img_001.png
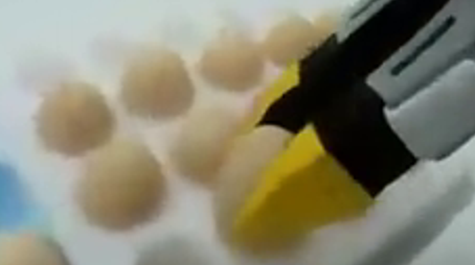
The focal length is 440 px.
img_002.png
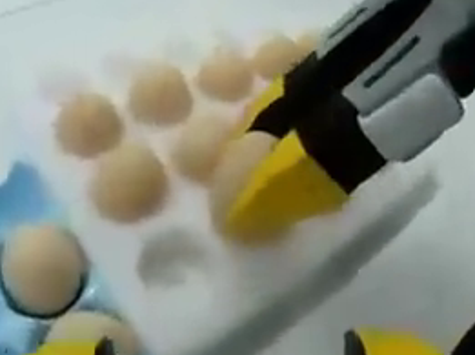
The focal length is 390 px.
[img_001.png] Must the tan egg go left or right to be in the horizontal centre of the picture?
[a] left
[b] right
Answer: [b]
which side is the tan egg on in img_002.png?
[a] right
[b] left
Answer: [b]
